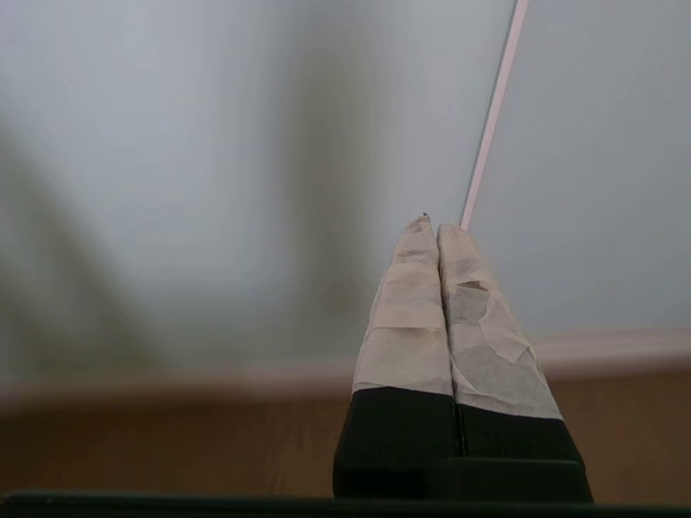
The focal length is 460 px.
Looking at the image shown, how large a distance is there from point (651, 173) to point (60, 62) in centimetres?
71.5

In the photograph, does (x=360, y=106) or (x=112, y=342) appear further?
(x=112, y=342)

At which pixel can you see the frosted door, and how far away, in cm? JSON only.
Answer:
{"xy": [165, 166], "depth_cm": 55.3}

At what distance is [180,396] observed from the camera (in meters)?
0.918

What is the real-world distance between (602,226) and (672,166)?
12.6 centimetres

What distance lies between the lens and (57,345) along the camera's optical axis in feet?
2.604

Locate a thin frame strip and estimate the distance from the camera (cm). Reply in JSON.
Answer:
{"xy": [493, 116], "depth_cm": 52.1}

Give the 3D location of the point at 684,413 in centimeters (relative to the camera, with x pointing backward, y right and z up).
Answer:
(-94.7, 74.9, -34.3)

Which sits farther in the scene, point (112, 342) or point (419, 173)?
point (112, 342)

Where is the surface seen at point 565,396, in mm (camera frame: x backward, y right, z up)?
(-968, 481, -301)

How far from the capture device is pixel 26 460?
854mm

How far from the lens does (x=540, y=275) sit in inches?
29.72

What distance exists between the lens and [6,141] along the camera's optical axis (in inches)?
20.57

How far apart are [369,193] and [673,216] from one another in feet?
1.612

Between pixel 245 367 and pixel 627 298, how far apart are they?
2.434 feet

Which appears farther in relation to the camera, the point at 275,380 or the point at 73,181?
the point at 275,380

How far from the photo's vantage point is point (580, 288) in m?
0.797

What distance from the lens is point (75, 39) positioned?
449 millimetres

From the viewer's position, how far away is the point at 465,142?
1.792ft
